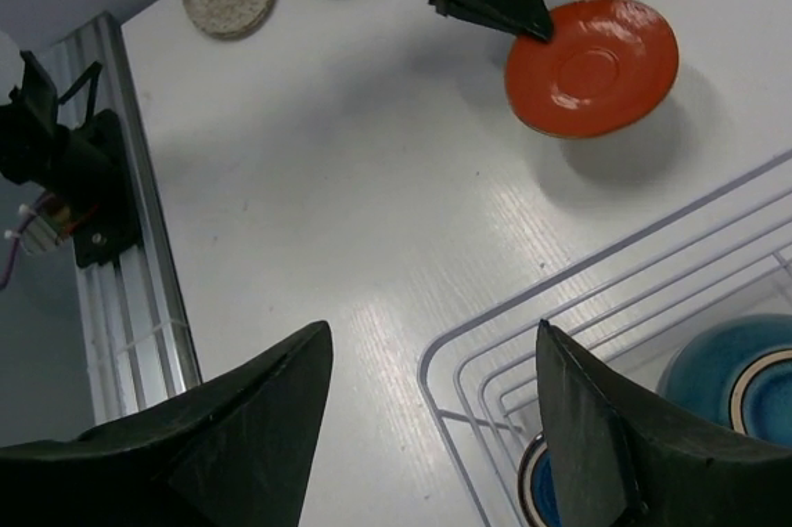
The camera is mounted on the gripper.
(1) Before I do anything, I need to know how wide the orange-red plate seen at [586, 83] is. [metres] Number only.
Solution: 0.116
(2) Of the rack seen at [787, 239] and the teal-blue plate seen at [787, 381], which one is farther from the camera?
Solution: rack
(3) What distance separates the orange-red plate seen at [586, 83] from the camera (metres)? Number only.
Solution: 0.377
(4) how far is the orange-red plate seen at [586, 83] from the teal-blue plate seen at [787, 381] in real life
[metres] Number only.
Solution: 0.232
